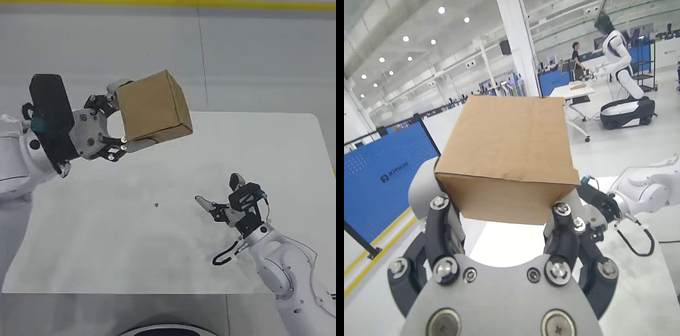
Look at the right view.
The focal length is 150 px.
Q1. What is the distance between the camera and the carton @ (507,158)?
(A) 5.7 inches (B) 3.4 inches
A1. (B) 3.4 inches

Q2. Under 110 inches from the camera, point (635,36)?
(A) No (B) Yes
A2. (A) No

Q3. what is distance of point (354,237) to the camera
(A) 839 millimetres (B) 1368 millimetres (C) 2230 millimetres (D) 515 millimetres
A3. (B) 1368 millimetres

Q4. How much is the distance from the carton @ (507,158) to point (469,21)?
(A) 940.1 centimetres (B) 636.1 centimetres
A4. (B) 636.1 centimetres

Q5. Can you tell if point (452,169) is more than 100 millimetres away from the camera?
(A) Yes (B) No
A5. (B) No

